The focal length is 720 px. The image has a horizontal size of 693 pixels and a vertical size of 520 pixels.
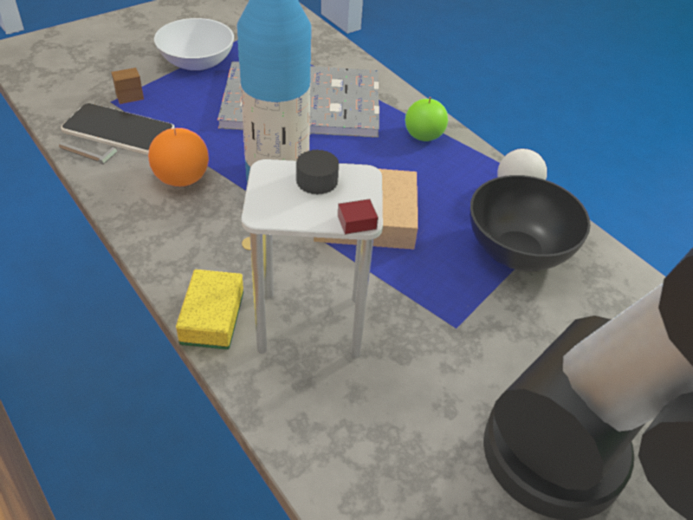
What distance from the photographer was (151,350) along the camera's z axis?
1658 millimetres

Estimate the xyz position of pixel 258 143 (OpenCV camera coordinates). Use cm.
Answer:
(-11.4, -15.1, 92.6)

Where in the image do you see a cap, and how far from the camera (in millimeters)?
(317, 172), 683 millimeters

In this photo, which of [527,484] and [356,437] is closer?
[527,484]

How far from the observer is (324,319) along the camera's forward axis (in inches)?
33.22

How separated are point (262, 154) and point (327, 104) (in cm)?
22.8

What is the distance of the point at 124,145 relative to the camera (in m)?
1.037

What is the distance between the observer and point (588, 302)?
2.900 feet

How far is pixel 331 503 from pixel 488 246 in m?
0.364

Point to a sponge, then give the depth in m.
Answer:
(210, 309), 0.802 m

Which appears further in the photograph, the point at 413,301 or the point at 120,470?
the point at 120,470

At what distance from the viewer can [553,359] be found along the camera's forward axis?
64.1 centimetres

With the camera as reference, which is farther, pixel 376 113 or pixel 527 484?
pixel 376 113

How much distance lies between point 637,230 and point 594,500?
152.2 cm

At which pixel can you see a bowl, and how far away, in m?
[527,222], 0.964 m

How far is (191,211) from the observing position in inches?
37.81

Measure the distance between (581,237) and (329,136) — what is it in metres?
0.407

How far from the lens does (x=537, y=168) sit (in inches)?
38.13

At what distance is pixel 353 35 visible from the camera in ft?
8.872

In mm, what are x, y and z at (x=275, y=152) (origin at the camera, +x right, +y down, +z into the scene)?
(-92, -139, 931)
